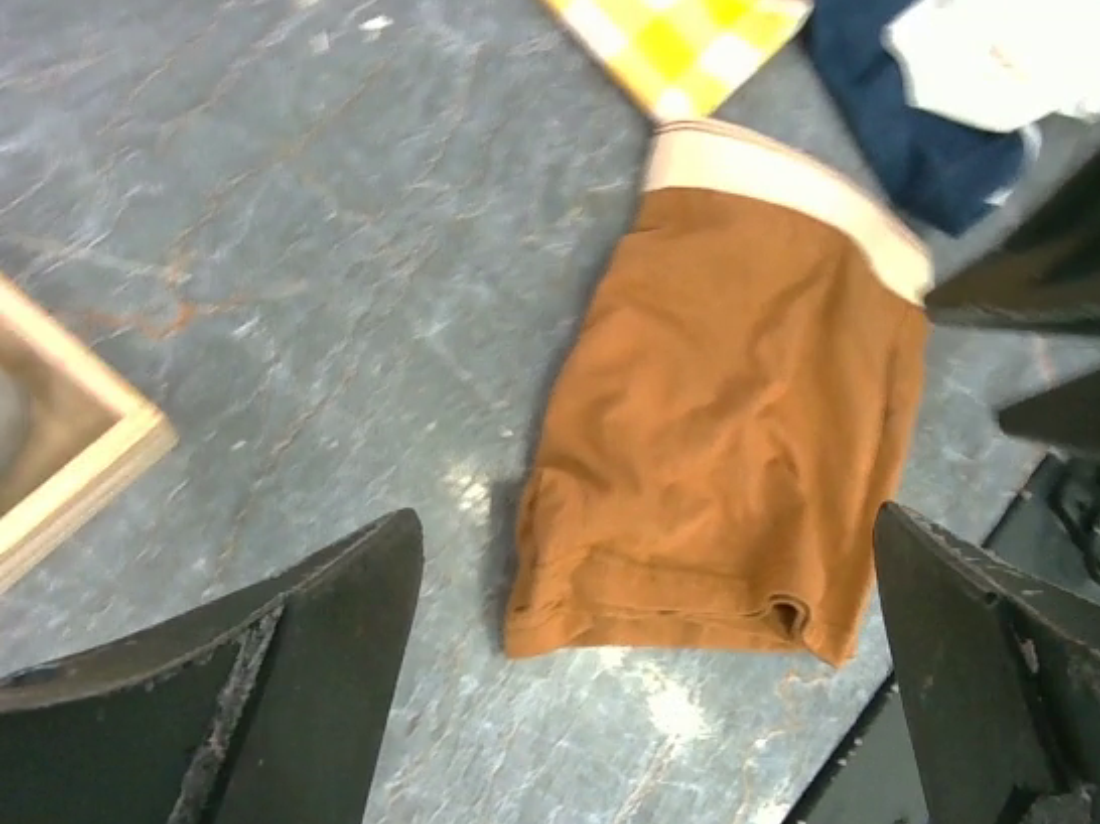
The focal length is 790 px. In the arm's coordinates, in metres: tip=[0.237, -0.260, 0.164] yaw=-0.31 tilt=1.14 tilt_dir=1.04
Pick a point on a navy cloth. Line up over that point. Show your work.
Navy cloth: pixel (937, 166)
Where the gripper would land: (465, 562)
Error right in the picture ≈ 0.224 m
Error up in the picture ≈ 0.203 m
Picture right, in the arm's axes = (cos(yaw), sin(yaw)) = (cos(-0.31), sin(-0.31)) = (0.952, -0.305)
Picture up, in the arm's axes = (-sin(yaw), cos(yaw)) = (0.305, 0.952)
Move = error right × picture right + error up × picture up = 0.224 × (0.952, -0.305) + 0.203 × (0.305, 0.952) = (0.275, 0.125) m
Target = tip + move = (0.237, -0.260) + (0.275, 0.125) = (0.512, -0.135) m
Length of the move = √(0.275² + 0.125²) = 0.302 m
Lined up to begin with (within 0.02 m)? 0.302 ≥ 0.02, so no
